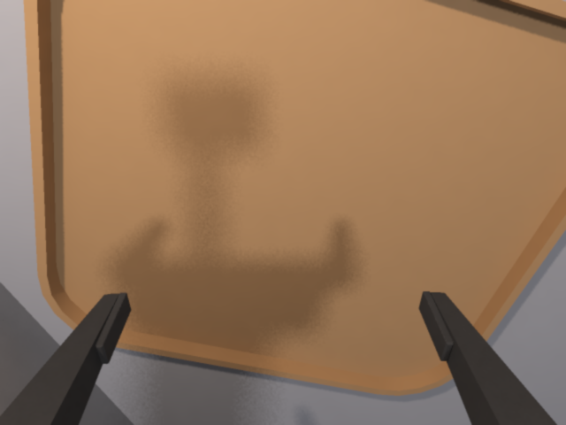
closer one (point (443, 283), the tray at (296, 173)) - The tray at (296, 173).
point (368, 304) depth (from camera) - 290 mm.
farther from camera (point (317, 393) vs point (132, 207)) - Point (317, 393).
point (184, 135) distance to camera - 229 mm.
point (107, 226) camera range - 259 mm.
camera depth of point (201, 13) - 199 mm.
